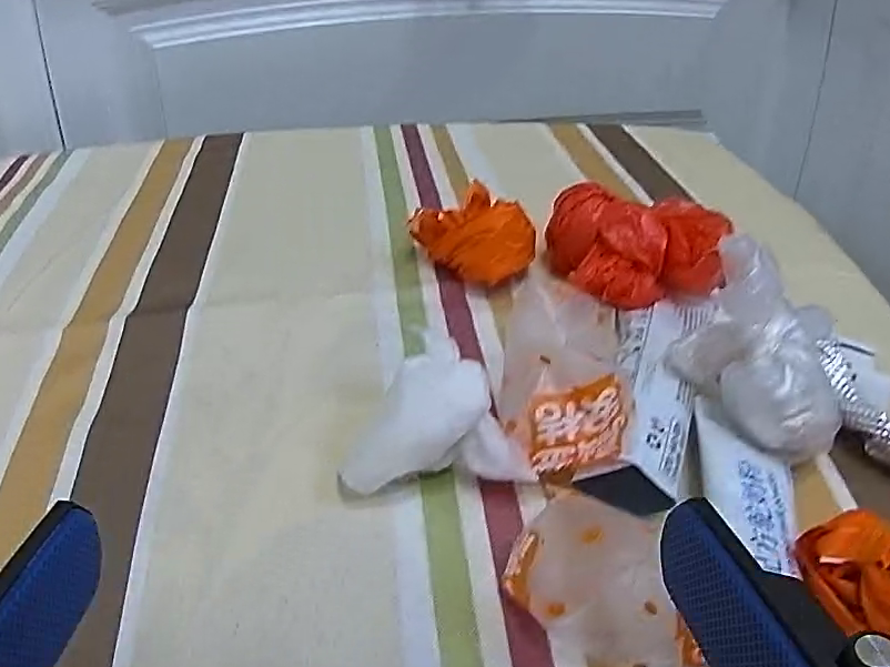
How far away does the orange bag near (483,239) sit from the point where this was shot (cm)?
Approximately 30.3 cm.

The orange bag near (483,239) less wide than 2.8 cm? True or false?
False

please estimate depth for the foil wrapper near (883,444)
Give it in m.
0.207 m from the camera.

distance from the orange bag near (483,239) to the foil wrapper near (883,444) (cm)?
That's roughly 19.3 cm.

